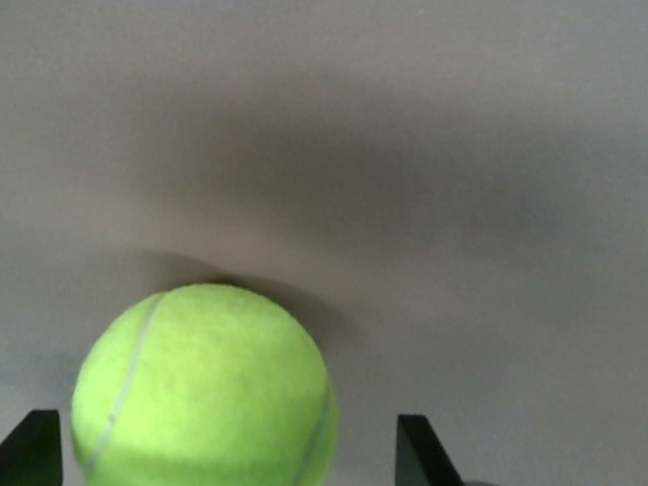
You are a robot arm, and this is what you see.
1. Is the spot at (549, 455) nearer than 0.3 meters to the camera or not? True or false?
True.
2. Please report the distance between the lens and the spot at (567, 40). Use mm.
Approximately 126 millimeters.
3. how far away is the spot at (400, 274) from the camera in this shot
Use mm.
Approximately 153 millimeters.
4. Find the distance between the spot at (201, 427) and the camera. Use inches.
Approximately 4.8 inches.
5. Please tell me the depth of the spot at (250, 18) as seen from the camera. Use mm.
Approximately 118 millimeters.
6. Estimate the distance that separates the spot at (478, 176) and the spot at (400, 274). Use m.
Approximately 0.032 meters.
